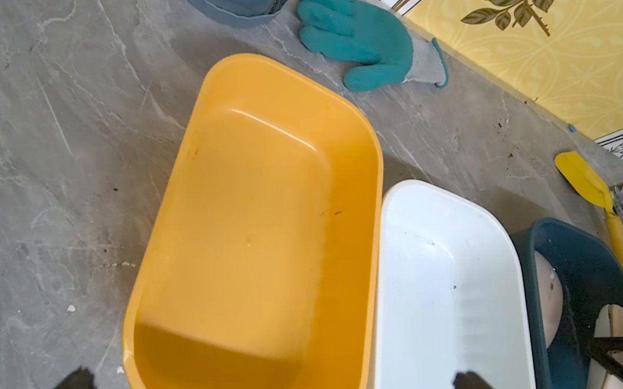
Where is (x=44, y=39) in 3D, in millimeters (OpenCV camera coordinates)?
(-210, -114, 281)

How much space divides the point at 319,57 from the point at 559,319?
1.227 feet

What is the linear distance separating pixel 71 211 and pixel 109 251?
0.038 metres

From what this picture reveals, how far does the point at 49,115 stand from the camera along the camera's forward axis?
0.269 metres

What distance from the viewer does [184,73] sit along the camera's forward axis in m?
0.339

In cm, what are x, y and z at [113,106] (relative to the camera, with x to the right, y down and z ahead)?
(-15.9, -6.6, 29.7)

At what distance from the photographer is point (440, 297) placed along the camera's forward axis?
41.9 centimetres

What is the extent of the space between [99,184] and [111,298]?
0.078 m

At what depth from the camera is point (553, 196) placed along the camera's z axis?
58.8 centimetres

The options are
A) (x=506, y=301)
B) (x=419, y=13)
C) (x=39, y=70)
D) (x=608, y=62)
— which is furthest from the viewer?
(x=608, y=62)

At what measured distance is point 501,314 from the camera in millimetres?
394

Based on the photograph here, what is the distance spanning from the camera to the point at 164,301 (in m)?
0.277

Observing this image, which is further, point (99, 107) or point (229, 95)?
point (229, 95)

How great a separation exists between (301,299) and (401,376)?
0.375 ft

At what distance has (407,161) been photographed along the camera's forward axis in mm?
456

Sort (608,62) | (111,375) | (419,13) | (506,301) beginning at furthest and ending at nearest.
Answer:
(608,62), (419,13), (506,301), (111,375)

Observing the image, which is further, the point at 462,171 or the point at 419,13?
the point at 419,13

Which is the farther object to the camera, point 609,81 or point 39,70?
point 609,81

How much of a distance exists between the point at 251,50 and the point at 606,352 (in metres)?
0.385

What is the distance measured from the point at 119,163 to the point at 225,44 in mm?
156

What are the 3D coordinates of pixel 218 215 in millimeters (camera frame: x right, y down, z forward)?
(-77, 15, 316)

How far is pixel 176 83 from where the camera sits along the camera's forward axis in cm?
33.1

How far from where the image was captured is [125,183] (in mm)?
286
